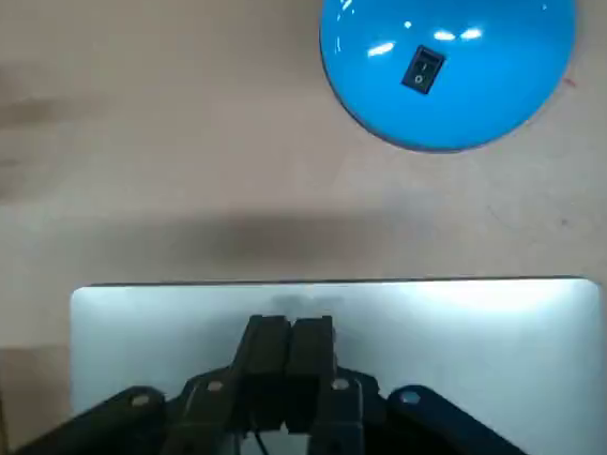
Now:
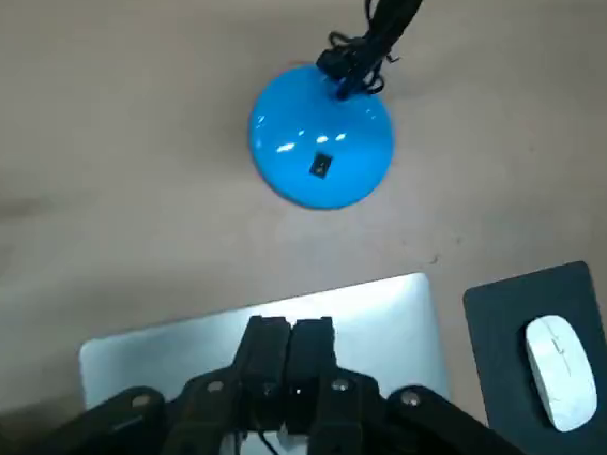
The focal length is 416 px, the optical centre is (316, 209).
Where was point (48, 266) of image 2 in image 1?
[54, 186]
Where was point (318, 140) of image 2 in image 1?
[433, 34]
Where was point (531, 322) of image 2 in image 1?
out of view
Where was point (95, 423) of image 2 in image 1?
on the gripper
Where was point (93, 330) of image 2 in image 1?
[94, 275]
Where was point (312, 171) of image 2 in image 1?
[406, 81]
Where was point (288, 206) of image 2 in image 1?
[369, 139]
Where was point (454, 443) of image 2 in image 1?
on the gripper
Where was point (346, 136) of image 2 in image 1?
[485, 27]
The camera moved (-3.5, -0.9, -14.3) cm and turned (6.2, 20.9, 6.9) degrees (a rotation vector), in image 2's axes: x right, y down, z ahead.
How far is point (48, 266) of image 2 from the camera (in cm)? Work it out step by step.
In image 1: (54, 186)
Lens distortion: small
With the camera's turn undone = (54, 186) rotated by (-6.2, -20.9, -6.9) degrees = (-238, 288)
Disparity in x = -238 - 48 = -286 px
Pixels from centre = -238 - 316 = -554 px
Depth = (focal length * move right - pixels from centre * move ahead) / disparity = (416 * (-3.5) - (-554) * (-14.3)) / (-286) = (-1456 - 7922.2) / (-286) = -9378.2 / (-286) = 32.8 cm
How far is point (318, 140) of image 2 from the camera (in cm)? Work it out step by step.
In image 1: (433, 34)
Lens distortion: small
With the camera's turn undone = (433, 34) rotated by (-6.2, -20.9, -6.9) degrees = (259, 86)
Disparity in x = 259 - 318 = -59 px
Pixels from centre = 259 - 316 = -57 px
Depth = (focal length * move right - pixels from centre * move ahead) / disparity = (416 * (-3.5) - (-57) * (-14.3)) / (-59) = (-1456 - 815.1) / (-59) = -2271.1 / (-59) = 38.5 cm
